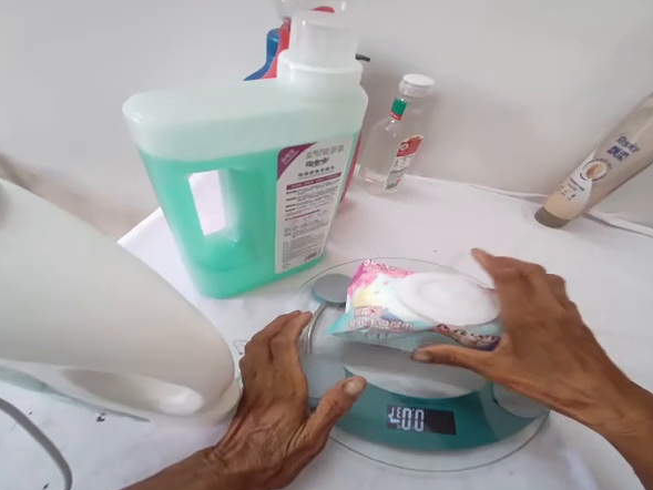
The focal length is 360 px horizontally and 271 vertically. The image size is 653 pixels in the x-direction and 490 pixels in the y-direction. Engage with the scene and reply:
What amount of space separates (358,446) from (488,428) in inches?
4.61

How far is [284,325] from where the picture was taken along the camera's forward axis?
288mm

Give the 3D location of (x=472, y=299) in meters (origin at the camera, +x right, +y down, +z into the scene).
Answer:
(0.119, 0.059, 0.285)

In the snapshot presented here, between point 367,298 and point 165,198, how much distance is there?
7.23 inches

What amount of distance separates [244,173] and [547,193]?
0.53 metres

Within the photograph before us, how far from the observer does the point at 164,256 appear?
0.41 metres

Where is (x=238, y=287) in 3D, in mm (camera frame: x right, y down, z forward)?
(-94, 62, 380)

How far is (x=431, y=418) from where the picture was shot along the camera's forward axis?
29.0 centimetres

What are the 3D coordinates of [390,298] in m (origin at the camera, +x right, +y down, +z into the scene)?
(0.053, 0.059, 0.287)

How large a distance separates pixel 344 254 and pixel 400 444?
28.1cm

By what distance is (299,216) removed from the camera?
0.32 meters

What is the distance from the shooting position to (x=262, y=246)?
1.113 feet

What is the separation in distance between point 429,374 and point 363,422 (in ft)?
0.32

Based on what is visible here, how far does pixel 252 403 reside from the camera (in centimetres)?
25.2

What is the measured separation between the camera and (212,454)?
9.20 inches

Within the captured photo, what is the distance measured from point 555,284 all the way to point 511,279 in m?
0.05

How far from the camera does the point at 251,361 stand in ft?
0.92

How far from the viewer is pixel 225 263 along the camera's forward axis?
1.107 ft
